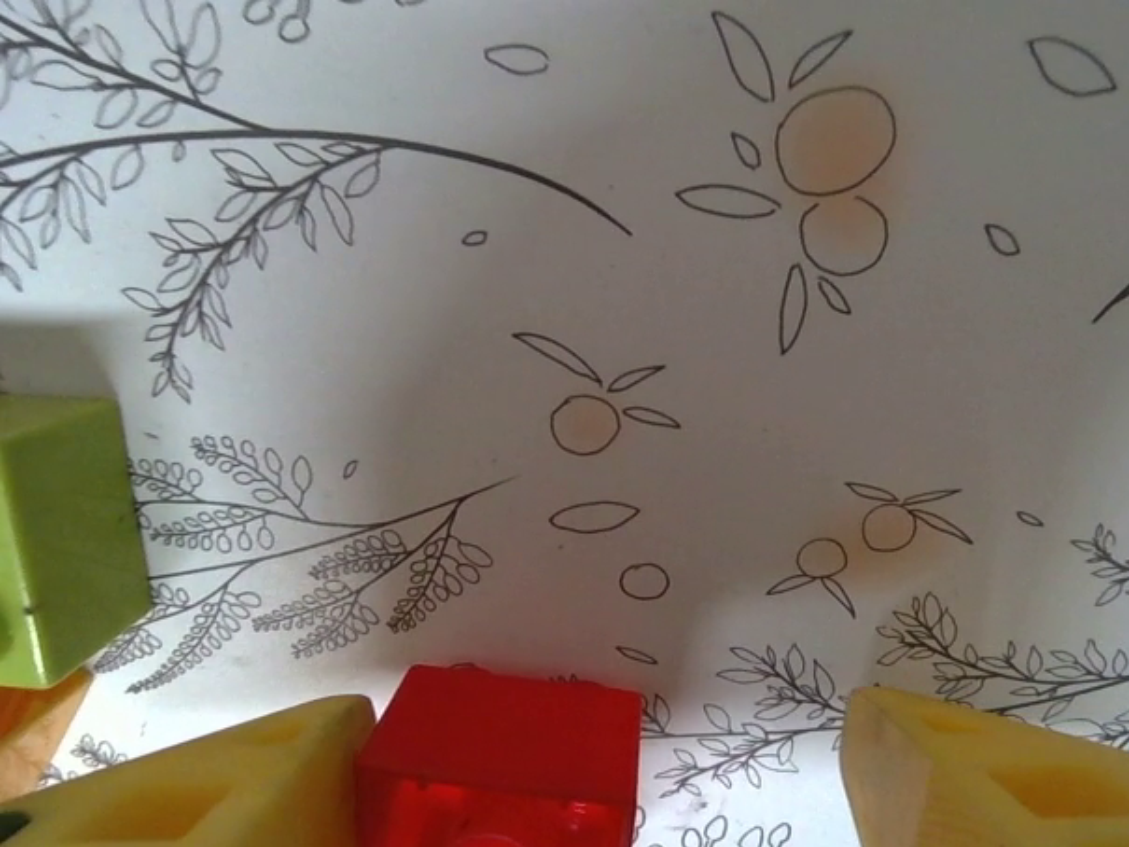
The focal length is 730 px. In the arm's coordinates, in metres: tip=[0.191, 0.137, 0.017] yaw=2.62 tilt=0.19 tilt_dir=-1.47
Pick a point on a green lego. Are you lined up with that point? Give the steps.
Green lego: pixel (66, 532)
Spot straight below the gripper: (612, 724)
Gap right in the image ≈ -0.068 m
Gap up in the image ≈ 0.026 m
Image right, in the arm's axes = (cos(yaw), sin(yaw)) = (cos(2.62), sin(2.62)) = (-0.867, 0.498)
Image up, in the arm's axes = (-sin(yaw), cos(yaw)) = (-0.498, -0.867)
Move = gap right · image right + gap up · image up = -0.068 · (-0.867, 0.498) + 0.026 · (-0.498, -0.867) = (0.046, -0.056) m
New position = tip + move = (0.191, 0.137) + (0.046, -0.056) = (0.237, 0.081) m
Length of the move = √(0.046² + (-0.056)²) = 0.072 m
Lined up (within 0.02 m)? 0.072 ≥ 0.02, so no
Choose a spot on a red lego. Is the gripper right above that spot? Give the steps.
Red lego: pixel (501, 784)
Spot straight below the gripper: (612, 724)
Gap right in the image ≈ -0.011 m
Gap up in the image ≈ -0.001 m
Image right, in the arm's axes = (cos(yaw), sin(yaw)) = (cos(2.62), sin(2.62)) = (-0.867, 0.498)
Image up, in the arm's axes = (-sin(yaw), cos(yaw)) = (-0.498, -0.867)
Move = gap right · image right + gap up · image up = -0.011 · (-0.867, 0.498) + (-0.001) · (-0.498, -0.867) = (0.010, -0.005) m
New position = tip + move = (0.191, 0.137) + (0.010, -0.005) = (0.201, 0.132) m
Length of the move = √(0.010² + (-0.005)²) = 0.011 m
Lined up (within 0.02 m)? 0.011 < 0.02, so yes
